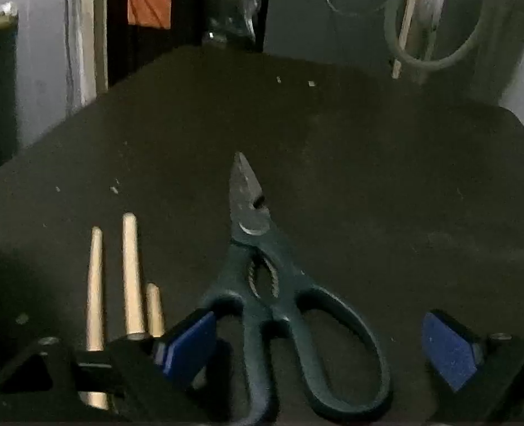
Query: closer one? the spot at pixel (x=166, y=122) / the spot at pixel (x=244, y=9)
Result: the spot at pixel (x=166, y=122)
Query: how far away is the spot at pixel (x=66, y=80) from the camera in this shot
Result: around 0.892 m
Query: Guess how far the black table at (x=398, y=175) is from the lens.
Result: around 0.301 m
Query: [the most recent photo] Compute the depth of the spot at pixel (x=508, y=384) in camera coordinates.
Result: around 0.068 m
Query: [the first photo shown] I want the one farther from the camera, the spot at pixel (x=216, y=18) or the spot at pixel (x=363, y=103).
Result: the spot at pixel (x=216, y=18)
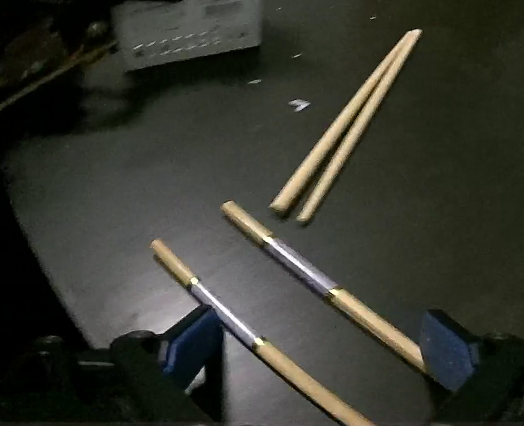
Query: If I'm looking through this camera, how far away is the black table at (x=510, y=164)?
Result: around 0.227 m
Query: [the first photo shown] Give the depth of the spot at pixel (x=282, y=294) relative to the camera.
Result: around 0.183 m
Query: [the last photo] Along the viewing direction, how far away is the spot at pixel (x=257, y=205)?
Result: around 0.206 m
